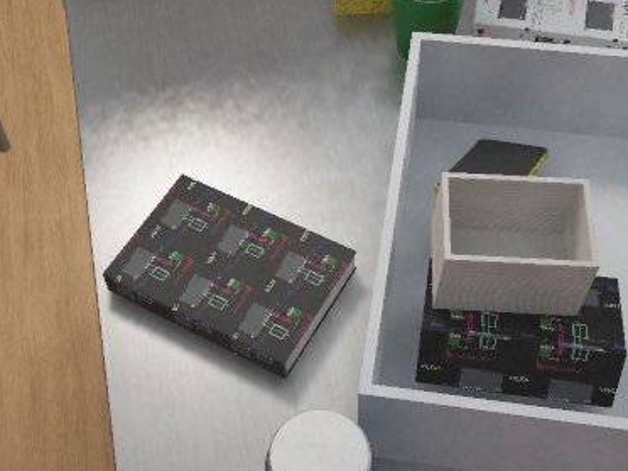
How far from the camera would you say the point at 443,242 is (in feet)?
2.729

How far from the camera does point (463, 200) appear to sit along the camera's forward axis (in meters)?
0.887

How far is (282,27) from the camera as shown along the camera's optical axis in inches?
47.40

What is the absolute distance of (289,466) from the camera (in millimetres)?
752

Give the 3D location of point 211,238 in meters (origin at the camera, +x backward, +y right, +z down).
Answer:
(-0.998, -0.100, 0.003)

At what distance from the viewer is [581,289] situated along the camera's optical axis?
0.844 m

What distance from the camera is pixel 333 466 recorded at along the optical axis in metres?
0.751

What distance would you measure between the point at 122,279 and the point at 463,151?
380mm

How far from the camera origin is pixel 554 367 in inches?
33.93

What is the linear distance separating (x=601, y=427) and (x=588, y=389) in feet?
0.302

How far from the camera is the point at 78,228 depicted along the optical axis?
199.8cm

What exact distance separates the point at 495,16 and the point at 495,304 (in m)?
0.412

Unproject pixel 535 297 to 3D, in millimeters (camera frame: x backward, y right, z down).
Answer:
(-858, 184, 52)

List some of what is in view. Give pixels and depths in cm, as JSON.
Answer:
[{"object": "bin", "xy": [514, 232], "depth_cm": 92.3}, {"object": "book", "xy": [232, 274], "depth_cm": 97.4}, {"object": "box", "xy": [527, 350], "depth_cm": 85.6}]
